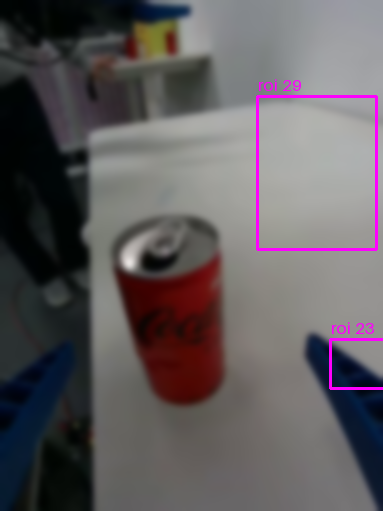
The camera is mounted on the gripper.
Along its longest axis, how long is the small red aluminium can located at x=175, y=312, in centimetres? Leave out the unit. 11.0
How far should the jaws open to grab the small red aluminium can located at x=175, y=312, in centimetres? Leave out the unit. 4.8
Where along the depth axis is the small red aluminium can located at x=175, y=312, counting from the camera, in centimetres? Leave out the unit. 14.0
